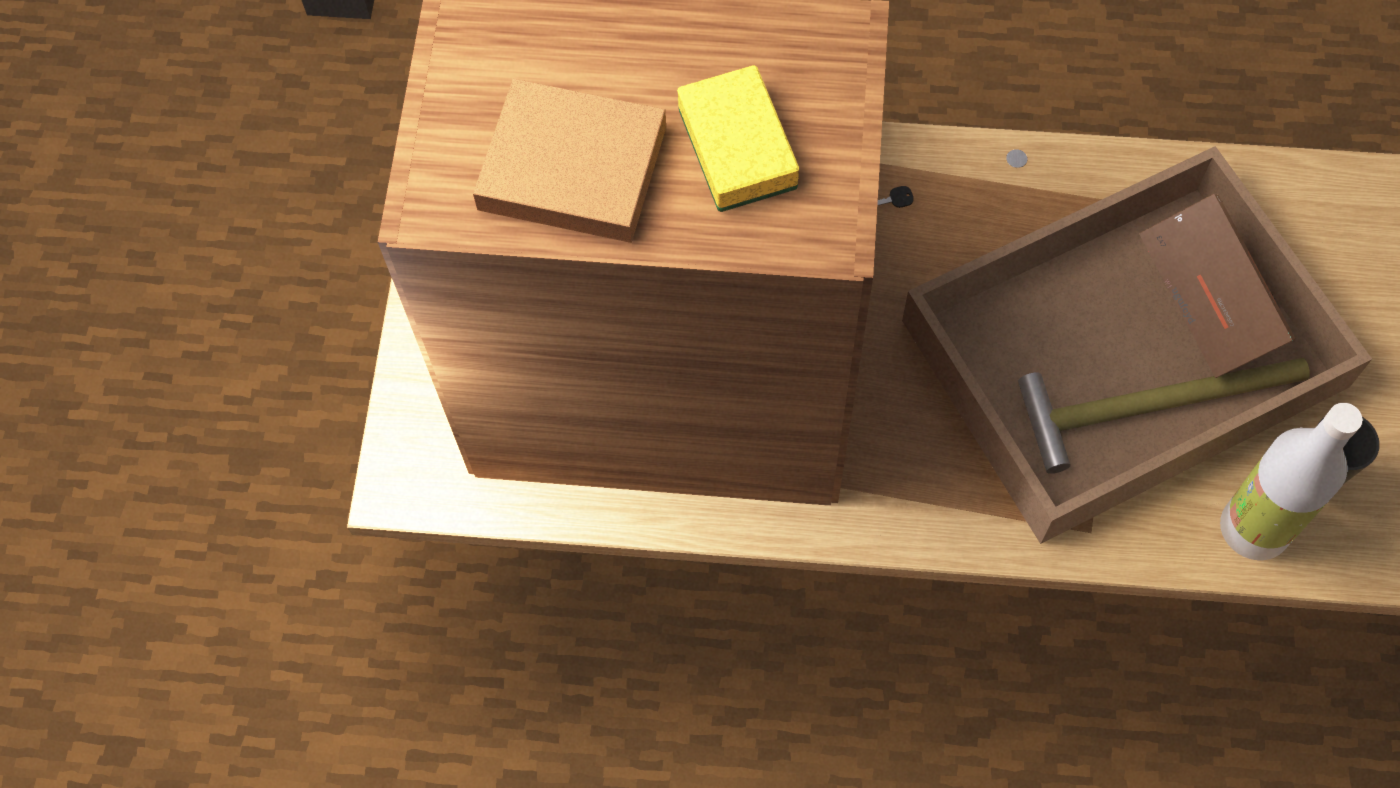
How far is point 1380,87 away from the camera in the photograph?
110.61 inches

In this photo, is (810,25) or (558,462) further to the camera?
(558,462)

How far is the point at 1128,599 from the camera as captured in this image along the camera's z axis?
8.118 feet

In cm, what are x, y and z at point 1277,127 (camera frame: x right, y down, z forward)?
(92.4, -42.6, 278.3)

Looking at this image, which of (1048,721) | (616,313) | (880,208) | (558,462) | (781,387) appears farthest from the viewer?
(1048,721)

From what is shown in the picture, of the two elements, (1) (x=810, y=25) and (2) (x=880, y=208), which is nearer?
(1) (x=810, y=25)

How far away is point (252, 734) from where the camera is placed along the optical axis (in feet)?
7.943

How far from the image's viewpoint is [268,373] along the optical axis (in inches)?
104.06

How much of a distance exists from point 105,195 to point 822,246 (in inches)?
67.95

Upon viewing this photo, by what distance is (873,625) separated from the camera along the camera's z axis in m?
2.466

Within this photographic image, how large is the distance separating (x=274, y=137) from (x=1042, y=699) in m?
1.488

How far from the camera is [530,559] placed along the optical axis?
2.516 metres

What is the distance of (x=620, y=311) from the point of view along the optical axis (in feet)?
4.908

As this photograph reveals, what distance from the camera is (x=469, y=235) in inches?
56.22

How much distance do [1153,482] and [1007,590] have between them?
641 millimetres

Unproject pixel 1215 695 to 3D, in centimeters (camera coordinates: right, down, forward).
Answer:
(71.6, 41.9, 241.7)

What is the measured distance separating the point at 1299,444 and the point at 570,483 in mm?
754
